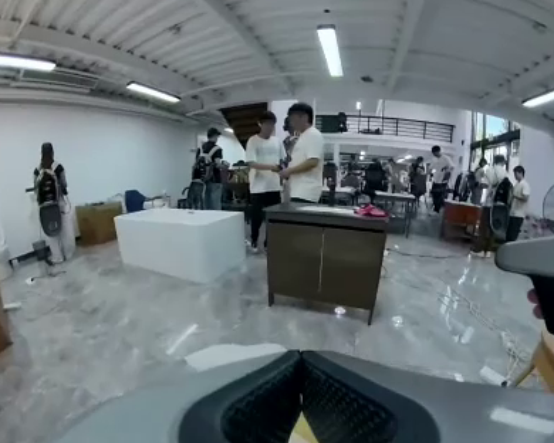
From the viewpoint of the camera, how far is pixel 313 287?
1363 mm

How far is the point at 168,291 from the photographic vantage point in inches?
67.15

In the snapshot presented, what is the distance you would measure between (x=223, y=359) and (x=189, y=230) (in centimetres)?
127.2

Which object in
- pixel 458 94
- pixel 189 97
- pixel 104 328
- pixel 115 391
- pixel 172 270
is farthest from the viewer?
pixel 189 97

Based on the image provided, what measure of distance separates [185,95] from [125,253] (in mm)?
3055

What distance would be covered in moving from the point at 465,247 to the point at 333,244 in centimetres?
337.1

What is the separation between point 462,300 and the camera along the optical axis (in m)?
1.443

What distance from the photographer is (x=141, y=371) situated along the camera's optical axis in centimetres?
87.7

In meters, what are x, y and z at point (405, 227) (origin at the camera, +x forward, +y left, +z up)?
(3.726, -2.480, -0.078)

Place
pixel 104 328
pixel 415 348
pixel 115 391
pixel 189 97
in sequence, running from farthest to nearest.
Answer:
pixel 189 97 → pixel 104 328 → pixel 415 348 → pixel 115 391

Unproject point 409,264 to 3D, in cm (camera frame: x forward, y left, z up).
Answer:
(226.9, -160.8, -49.9)

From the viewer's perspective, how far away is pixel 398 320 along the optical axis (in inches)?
50.80

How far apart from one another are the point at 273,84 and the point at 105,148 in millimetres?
3350

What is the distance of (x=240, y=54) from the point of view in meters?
2.820

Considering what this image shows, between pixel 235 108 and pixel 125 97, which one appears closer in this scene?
pixel 125 97

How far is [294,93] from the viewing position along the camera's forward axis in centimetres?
399.5

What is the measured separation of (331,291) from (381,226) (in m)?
0.533

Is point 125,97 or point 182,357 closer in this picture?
point 182,357

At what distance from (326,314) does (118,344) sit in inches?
55.29

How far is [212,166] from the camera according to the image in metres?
3.210

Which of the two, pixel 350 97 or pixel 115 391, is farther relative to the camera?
pixel 350 97

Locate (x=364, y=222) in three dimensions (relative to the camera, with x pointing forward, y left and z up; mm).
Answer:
(1174, -502, 3)

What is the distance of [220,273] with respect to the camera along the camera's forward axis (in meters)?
2.031
